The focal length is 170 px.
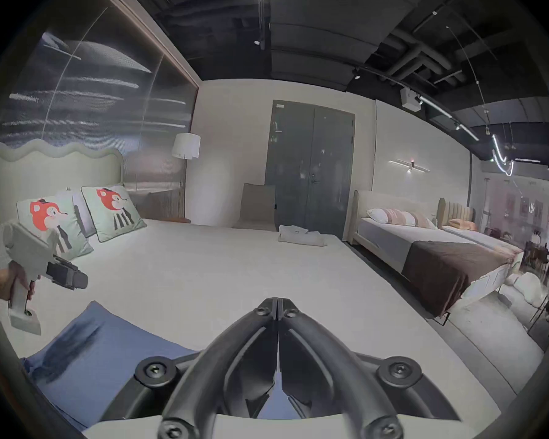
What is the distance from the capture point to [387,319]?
1.266ft

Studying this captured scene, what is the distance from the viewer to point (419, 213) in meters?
2.556

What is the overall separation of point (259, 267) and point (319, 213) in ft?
7.668

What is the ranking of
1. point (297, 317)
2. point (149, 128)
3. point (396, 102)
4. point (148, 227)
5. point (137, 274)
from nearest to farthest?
point (297, 317), point (137, 274), point (148, 227), point (149, 128), point (396, 102)

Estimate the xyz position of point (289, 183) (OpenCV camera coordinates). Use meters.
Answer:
(0.242, -0.584, 2.767)

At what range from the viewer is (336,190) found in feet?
9.188

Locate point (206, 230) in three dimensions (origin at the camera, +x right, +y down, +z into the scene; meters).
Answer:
(-0.466, 0.076, 1.139)

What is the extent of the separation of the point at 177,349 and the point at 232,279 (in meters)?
0.333

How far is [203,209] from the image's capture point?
2.761 meters

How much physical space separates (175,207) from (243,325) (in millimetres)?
2854

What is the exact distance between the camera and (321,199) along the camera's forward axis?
9.279 ft

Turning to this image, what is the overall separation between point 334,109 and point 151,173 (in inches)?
117.46

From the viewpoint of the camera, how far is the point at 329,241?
3.690 ft

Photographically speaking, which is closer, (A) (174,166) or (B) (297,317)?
(B) (297,317)

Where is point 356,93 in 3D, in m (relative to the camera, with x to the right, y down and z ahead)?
(1.478, -2.364, 2.462)

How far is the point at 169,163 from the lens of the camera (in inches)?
84.94

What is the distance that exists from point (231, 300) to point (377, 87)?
13.411ft

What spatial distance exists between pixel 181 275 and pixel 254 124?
2669 millimetres

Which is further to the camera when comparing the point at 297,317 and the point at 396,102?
the point at 396,102

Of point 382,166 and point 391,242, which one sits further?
point 382,166

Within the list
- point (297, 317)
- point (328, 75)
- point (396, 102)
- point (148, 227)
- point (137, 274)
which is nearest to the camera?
point (297, 317)

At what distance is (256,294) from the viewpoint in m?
0.513

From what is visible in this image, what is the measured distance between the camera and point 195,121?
8.289ft
